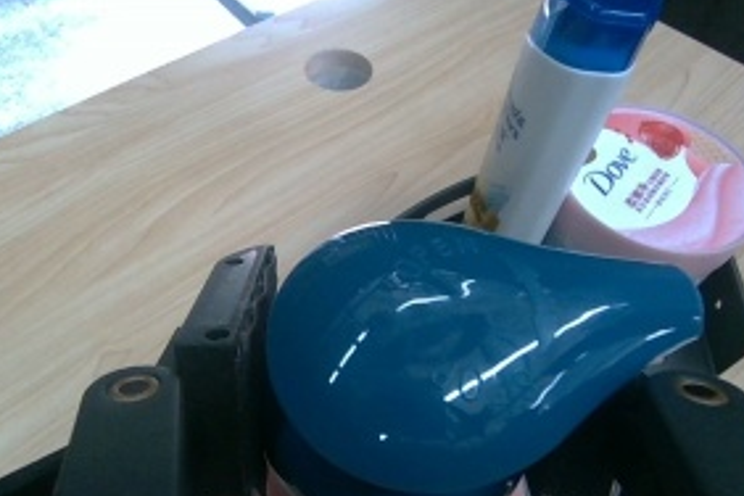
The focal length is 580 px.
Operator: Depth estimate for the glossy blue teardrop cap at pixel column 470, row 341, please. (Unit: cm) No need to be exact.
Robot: 7
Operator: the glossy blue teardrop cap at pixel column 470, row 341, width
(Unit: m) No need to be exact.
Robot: 0.05
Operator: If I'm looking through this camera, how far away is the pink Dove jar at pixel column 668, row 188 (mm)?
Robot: 263
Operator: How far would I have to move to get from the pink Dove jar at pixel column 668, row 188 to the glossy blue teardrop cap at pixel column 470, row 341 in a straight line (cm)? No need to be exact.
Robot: 24
